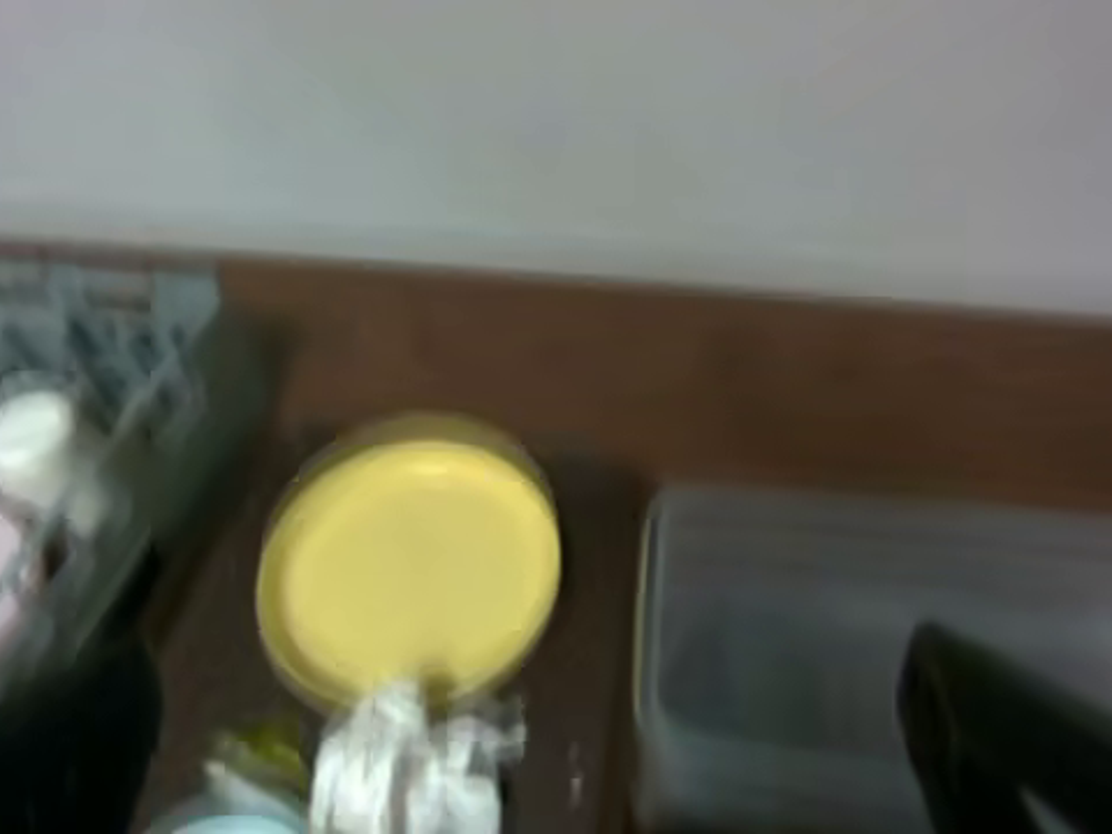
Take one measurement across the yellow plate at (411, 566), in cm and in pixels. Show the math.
Actual size: about 18.6 cm
Edges: (260, 570), (558, 547)
Size in pixels = sqrt((558 - 260)^2 + (570 - 547)^2) = 299 px
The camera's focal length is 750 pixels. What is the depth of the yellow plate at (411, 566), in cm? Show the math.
Distance = focal length * actual size / size in pixels = 750 * 18.6 / 299 = 46.7 cm
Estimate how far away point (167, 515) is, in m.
0.488
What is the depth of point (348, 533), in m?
0.491
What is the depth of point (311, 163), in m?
0.628
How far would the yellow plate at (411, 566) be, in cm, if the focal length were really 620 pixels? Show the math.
Distance = focal length * actual size / size in pixels = 620 * 18.6 / 299 = 38.6 cm
